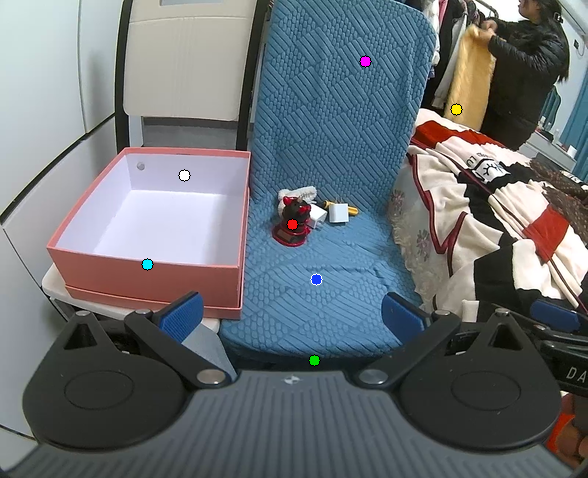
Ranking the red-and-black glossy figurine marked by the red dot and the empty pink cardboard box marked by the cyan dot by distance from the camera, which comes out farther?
red-and-black glossy figurine
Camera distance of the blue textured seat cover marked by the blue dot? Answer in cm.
53.9
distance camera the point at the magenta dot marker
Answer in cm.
49.8
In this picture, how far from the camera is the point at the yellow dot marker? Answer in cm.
88.7
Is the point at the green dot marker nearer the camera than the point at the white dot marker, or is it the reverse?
point at the green dot marker
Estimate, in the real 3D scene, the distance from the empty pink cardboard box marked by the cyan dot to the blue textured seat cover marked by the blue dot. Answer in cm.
31.8
